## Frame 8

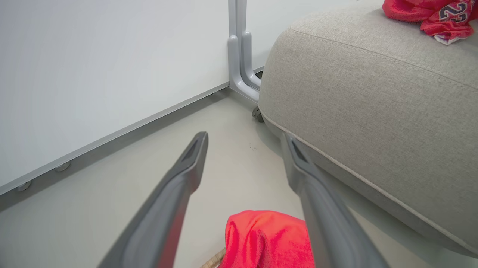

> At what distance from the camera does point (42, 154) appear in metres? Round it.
About 0.39 meters.
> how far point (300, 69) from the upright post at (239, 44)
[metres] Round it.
The distance is about 0.35 meters.
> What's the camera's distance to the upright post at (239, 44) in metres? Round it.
It's 0.63 meters away.
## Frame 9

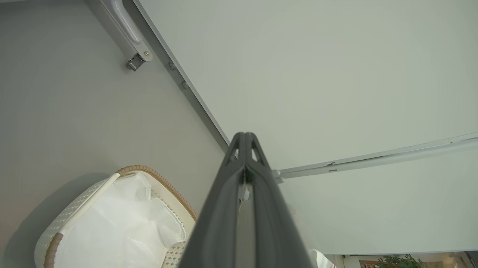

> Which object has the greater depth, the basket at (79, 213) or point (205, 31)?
That would be point (205, 31).
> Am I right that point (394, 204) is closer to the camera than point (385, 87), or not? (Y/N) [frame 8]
N
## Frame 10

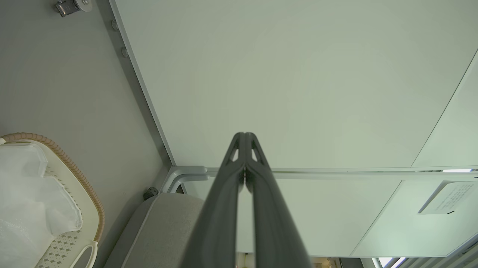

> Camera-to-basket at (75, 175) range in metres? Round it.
Roughly 0.35 meters.
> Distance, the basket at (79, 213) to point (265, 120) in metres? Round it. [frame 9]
~0.63 meters
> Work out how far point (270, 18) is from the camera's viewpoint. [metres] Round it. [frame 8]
Maybe 0.67 meters.
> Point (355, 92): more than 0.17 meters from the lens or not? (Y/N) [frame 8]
Y
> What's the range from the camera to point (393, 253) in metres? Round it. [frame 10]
That's 1.32 meters.
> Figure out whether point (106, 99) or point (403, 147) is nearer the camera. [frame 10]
That would be point (106, 99).
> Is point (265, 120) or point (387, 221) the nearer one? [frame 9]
That would be point (265, 120).
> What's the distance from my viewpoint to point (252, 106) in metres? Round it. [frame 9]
It's 0.73 meters away.
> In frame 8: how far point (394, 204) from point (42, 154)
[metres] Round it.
roughly 0.75 meters
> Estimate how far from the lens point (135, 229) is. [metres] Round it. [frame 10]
0.60 meters, roughly.
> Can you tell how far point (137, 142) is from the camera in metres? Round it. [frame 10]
0.77 meters.
